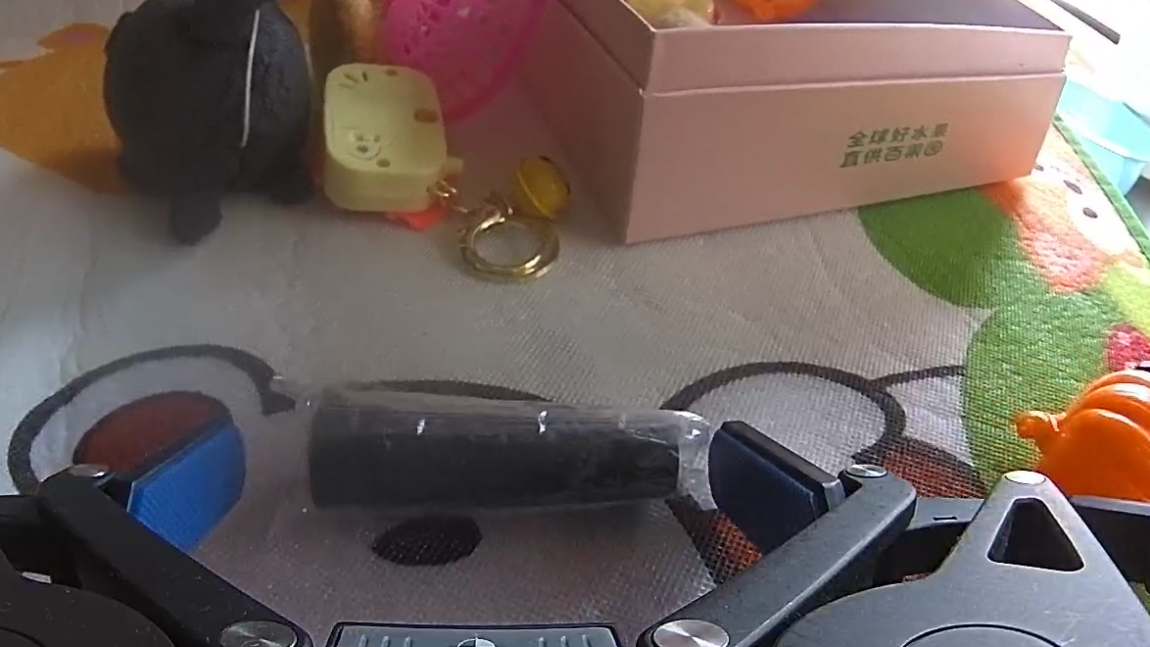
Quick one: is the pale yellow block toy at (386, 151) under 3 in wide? yes
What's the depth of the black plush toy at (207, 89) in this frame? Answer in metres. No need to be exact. 0.20 m or so.
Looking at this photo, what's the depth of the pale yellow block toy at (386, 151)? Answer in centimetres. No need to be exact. About 21 cm.
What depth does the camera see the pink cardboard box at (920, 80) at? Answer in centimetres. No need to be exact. That's 20 cm.
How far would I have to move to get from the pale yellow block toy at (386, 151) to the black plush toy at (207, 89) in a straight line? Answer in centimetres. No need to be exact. 6 cm or so.
